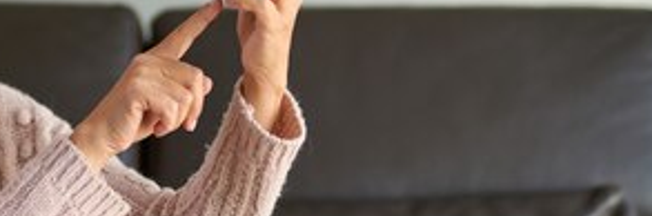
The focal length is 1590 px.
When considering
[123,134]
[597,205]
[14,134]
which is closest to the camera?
[123,134]

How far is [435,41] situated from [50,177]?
1.07m

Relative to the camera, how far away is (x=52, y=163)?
1172 millimetres

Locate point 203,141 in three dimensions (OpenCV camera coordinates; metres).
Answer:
(-0.16, 0.04, 2.07)

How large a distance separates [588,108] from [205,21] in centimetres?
97

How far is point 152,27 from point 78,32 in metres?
0.11

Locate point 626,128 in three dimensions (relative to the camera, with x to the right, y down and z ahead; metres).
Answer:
(0.39, 0.03, 2.14)

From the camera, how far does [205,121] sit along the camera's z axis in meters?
2.07

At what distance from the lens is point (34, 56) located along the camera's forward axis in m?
2.08

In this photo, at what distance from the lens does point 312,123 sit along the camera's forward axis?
6.87 ft

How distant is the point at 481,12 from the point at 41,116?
84 cm

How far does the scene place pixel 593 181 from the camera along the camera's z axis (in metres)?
2.11

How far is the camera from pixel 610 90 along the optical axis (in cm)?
215

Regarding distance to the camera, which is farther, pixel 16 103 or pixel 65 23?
pixel 65 23

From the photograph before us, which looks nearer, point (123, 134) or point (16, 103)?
point (123, 134)

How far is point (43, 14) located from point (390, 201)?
53 centimetres

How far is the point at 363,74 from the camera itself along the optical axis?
2.14 m

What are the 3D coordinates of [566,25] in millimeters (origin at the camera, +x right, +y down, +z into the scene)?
(324, -112, 2181)

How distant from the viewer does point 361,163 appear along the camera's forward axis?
2095mm

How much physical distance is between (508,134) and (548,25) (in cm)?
17

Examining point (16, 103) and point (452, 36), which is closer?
point (16, 103)

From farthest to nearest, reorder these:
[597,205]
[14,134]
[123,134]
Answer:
[597,205] > [14,134] > [123,134]

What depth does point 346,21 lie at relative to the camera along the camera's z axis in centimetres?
217
